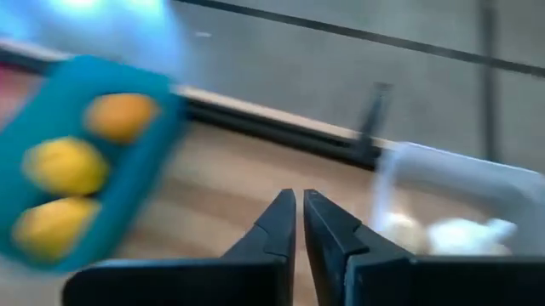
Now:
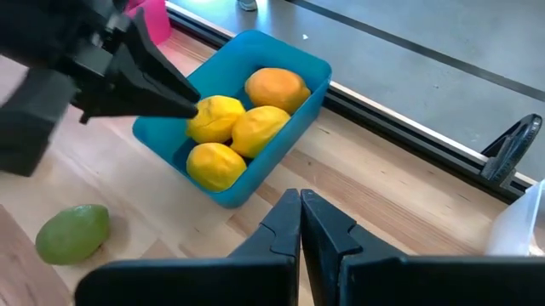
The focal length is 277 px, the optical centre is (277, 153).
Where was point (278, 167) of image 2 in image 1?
[147, 201]
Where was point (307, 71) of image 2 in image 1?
[148, 89]
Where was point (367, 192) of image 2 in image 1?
[246, 201]
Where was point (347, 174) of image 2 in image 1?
[223, 188]
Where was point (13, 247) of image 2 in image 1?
out of view
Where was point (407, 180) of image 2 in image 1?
[283, 176]
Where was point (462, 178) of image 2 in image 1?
[334, 160]
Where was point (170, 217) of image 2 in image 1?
[21, 304]
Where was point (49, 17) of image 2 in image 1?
out of view
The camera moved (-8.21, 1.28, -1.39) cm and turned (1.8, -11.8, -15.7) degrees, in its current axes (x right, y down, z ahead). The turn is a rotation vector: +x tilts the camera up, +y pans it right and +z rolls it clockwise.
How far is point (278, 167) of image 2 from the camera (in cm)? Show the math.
In image 1: (147, 201)
Lens distortion: small
Without the rotation = (147, 201) rotated by (-1.8, 11.8, 15.7) degrees = (202, 179)
Disparity in x = 202 - 278 = -76 px
Pixels from centre = 202 - 277 = -75 px
Depth = (focal length · move right - pixels from centre · move ahead) / disparity = (277 · (-8.21) - (-75) · (-1.39)) / (-76) = (-2274.17 - 104.25) / (-76) = -2378.42 / (-76) = 31.3 cm
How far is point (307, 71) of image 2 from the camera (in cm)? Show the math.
In image 1: (148, 89)
Lens distortion: small
Without the rotation = (148, 89) rotated by (-1.8, 11.8, 15.7) degrees = (231, 79)
Disparity in x = 231 - 307 = -76 px
Pixels from centre = 231 - 277 = -46 px
Depth = (focal length · move right - pixels from centre · move ahead) / disparity = (277 · (-8.21) - (-46) · (-1.39)) / (-76) = (-2274.17 - 63.94) / (-76) = -2338.11 / (-76) = 30.8 cm
